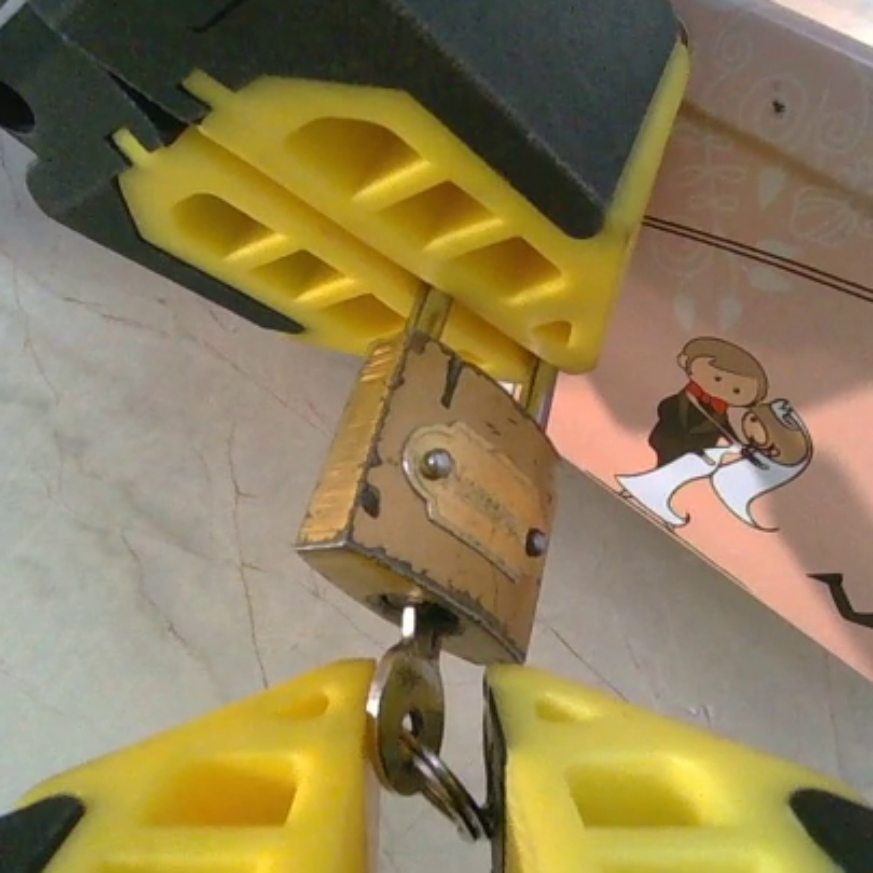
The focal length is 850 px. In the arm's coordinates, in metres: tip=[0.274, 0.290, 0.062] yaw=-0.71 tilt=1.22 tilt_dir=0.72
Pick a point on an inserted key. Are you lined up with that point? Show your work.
Inserted key: pixel (408, 701)
Spot straight below the gripper: (434, 708)
Offset right in the picture ≈ -0.006 m
Offset up in the picture ≈ -0.004 m
Picture right, in the arm's axes = (cos(yaw), sin(yaw)) = (cos(-0.71), sin(-0.71)) = (0.758, -0.652)
Picture up, in the arm's axes = (-sin(yaw), cos(yaw)) = (0.652, 0.758)
Move = offset right × picture right + offset up × picture up = -0.006 × (0.758, -0.652) + (-0.004) × (0.652, 0.758) = (-0.007, 0.001) m
Goal = tip + move = (0.274, 0.290) + (-0.007, 0.001) = (0.267, 0.291) m
Length of the move = √((-0.007)² + 0.001²) = 0.007 m
Lined up (within 0.02 m)? 0.007 < 0.02, so yes
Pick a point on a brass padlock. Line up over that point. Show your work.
Brass padlock: pixel (432, 492)
Spot straight below the gripper: (434, 708)
Offset right in the picture ≈ -0.006 m
Offset up in the picture ≈ 0.015 m
Picture right, in the arm's axes = (cos(yaw), sin(yaw)) = (cos(-0.71), sin(-0.71)) = (0.758, -0.652)
Picture up, in the arm's axes = (-sin(yaw), cos(yaw)) = (0.652, 0.758)
Move = offset right × picture right + offset up × picture up = -0.006 × (0.758, -0.652) + 0.015 × (0.652, 0.758) = (0.005, 0.015) m
Goal = tip + move = (0.274, 0.290) + (0.005, 0.015) = (0.279, 0.305) m
Length of the move = √(0.005² + 0.015²) = 0.016 m
Lined up before the move (within 0.02 m)? 0.016 < 0.02, so yes
